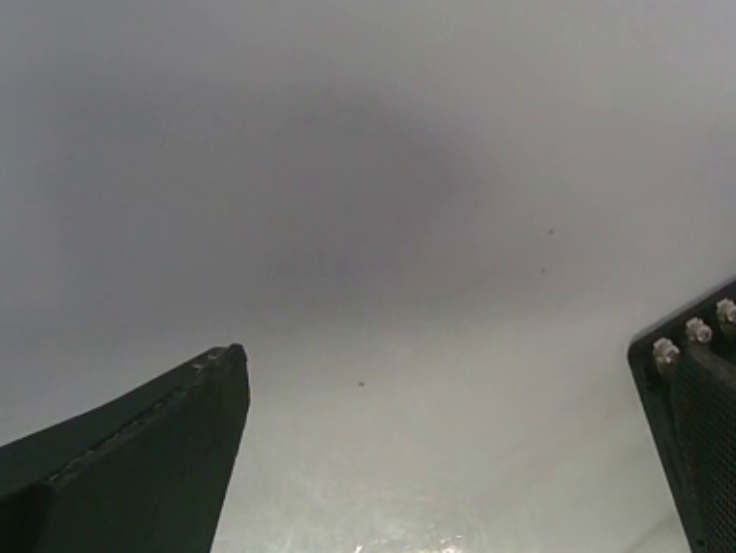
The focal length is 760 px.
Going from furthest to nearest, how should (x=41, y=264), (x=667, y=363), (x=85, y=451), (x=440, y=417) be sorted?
(x=667, y=363), (x=440, y=417), (x=41, y=264), (x=85, y=451)

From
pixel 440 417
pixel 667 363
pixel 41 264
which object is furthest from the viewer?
pixel 667 363

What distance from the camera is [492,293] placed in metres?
0.217

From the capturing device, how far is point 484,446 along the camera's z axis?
0.713ft

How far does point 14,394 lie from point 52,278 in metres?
0.026

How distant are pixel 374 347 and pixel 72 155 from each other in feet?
0.285

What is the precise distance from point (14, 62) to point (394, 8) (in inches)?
3.65

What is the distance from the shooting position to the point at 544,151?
0.727 feet

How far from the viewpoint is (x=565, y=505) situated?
8.98 inches

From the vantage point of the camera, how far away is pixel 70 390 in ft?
0.587

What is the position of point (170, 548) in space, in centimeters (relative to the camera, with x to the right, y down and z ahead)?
(-3.1, 4.3, 12.3)

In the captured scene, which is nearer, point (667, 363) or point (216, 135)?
point (216, 135)

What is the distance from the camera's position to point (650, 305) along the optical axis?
0.238 metres

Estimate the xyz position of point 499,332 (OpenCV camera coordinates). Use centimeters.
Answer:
(3.9, 1.6, 21.8)

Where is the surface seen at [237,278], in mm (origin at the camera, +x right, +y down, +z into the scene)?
(-31, 0, 191)

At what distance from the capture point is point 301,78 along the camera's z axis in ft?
0.640

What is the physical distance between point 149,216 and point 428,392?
0.086 metres

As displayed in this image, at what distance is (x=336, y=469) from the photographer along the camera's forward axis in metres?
0.201

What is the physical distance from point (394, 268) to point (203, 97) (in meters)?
0.065

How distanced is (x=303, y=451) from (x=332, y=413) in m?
0.012

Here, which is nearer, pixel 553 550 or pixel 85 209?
pixel 85 209

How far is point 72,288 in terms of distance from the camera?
17.8cm

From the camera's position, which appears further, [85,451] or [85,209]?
[85,209]
